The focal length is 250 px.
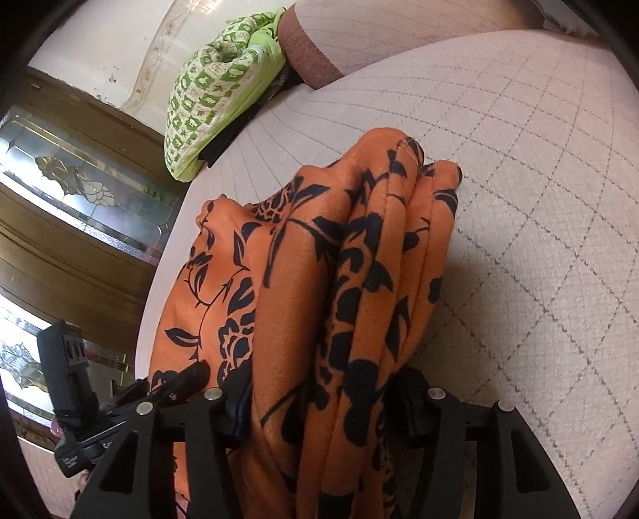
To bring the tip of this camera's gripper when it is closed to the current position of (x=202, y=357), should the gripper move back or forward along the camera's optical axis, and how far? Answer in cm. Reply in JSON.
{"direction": "forward", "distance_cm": 2.6}

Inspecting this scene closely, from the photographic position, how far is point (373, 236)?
0.250 ft

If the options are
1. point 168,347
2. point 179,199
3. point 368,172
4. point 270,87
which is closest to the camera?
point 368,172

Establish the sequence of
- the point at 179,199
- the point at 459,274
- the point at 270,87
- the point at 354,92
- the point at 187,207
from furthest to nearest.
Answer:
the point at 179,199
the point at 187,207
the point at 270,87
the point at 354,92
the point at 459,274

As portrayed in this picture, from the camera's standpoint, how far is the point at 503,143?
110 millimetres

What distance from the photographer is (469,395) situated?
0.088 metres

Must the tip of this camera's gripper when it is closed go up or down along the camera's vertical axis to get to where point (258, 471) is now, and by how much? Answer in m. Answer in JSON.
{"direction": "down", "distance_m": 0.025}

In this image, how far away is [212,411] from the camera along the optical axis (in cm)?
6.6

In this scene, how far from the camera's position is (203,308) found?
0.170 metres

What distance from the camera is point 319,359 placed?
7.1 cm

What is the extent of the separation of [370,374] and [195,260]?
191 mm

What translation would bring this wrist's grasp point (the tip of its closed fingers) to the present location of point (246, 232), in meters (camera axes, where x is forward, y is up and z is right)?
(0.020, 0.068, -0.050)

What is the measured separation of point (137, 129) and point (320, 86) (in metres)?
1.002

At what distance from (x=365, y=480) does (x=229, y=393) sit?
0.189ft

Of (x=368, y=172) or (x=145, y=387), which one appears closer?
(x=368, y=172)

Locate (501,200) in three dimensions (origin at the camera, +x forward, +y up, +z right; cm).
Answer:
(10.6, 4.5, 9.9)

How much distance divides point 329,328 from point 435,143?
159mm

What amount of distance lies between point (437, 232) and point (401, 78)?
10.43 inches

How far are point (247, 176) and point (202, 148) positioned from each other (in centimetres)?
28.7

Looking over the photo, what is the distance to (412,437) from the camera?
0.062m

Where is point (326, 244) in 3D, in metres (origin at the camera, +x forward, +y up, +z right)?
(0.078, 0.012, 0.001)

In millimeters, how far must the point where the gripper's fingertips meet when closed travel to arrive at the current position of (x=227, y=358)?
62

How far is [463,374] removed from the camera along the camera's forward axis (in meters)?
0.094

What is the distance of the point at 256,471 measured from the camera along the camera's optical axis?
0.198 ft

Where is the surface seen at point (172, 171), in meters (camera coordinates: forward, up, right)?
(0.585, 0.330, -0.455)

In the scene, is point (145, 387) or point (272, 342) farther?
point (145, 387)
